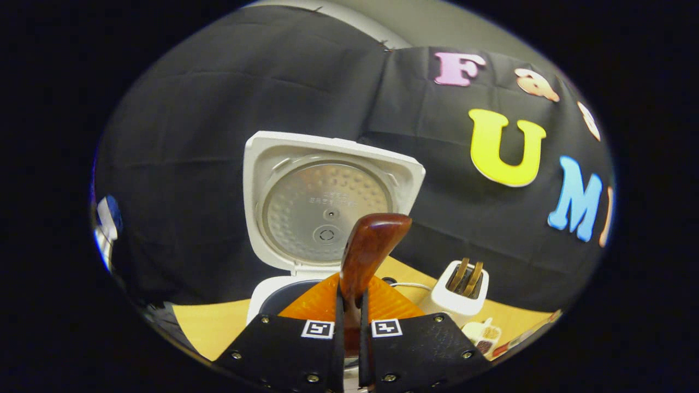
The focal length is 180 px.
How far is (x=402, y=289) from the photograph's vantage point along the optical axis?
453mm

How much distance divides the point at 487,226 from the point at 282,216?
68.3 centimetres

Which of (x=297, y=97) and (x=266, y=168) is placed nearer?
(x=266, y=168)

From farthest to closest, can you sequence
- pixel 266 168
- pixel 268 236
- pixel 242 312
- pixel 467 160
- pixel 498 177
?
pixel 467 160, pixel 498 177, pixel 242 312, pixel 268 236, pixel 266 168

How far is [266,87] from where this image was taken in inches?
22.02

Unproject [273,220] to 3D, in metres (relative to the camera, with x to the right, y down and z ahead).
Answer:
(-0.104, 0.033, 0.220)

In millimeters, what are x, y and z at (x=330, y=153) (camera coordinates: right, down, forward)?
(-24, -59, 196)

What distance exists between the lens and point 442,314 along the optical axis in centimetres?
6.3

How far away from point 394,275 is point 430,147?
2.052 feet

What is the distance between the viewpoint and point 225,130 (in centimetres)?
56.4

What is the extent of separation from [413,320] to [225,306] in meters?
0.568

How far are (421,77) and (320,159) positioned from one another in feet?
3.315

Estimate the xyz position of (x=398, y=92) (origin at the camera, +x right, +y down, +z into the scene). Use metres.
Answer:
(0.280, -0.705, 0.819)

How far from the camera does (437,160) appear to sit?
68.4cm

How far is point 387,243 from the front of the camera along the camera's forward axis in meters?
0.085

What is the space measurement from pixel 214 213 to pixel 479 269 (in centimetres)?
100.2

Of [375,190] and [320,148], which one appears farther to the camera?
[375,190]

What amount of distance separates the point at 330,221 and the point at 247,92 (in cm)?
77.0

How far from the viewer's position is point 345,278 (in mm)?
98

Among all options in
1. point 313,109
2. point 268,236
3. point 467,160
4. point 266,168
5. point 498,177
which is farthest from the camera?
point 313,109

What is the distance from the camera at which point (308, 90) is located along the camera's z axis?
67.4cm

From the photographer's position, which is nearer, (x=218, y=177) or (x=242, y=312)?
(x=242, y=312)

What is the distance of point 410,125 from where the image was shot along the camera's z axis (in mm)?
781
